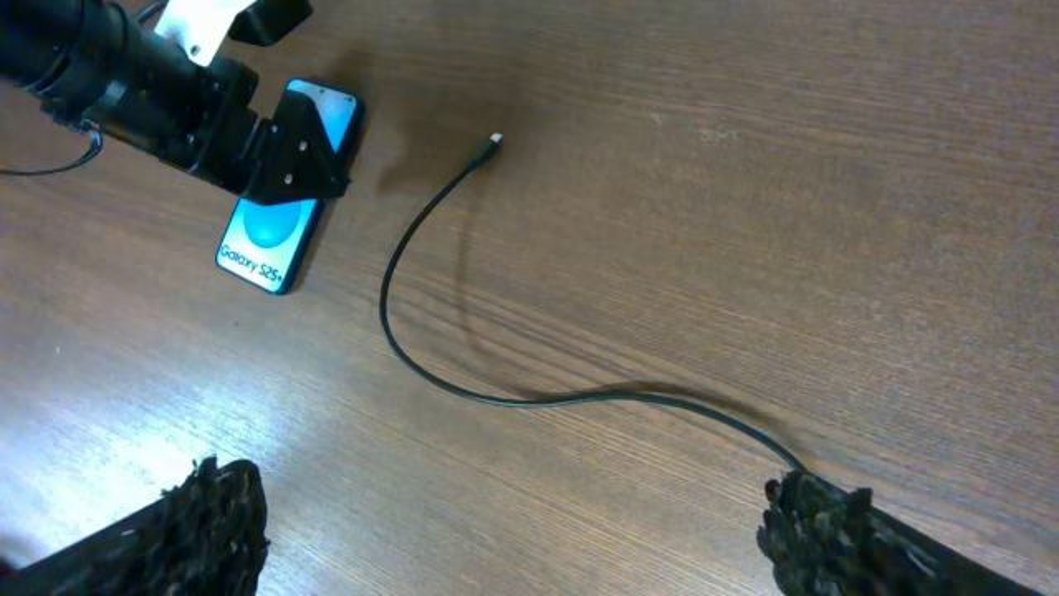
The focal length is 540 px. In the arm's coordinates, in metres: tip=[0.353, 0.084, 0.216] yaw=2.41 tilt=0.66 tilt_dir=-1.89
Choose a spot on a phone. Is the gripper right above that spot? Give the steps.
Phone: pixel (270, 232)
Where the gripper would land: (643, 420)
Error right in the picture ≈ -0.267 m
Error up in the picture ≈ 0.131 m
Picture right, in the arm's axes = (cos(yaw), sin(yaw)) = (cos(2.41), sin(2.41)) = (-0.744, 0.668)
Picture up, in the arm's axes = (-sin(yaw), cos(yaw)) = (-0.668, -0.744)
Move = error right × picture right + error up × picture up = -0.267 × (-0.744, 0.668) + 0.131 × (-0.668, -0.744) = (0.111, -0.276) m
Target = tip + move = (0.353, 0.084) + (0.111, -0.276) = (0.464, -0.192) m
Distance to move = √(0.111² + (-0.276)²) = 0.297 m
Lined up (within 0.02 m)? 0.297 ≥ 0.02, so no
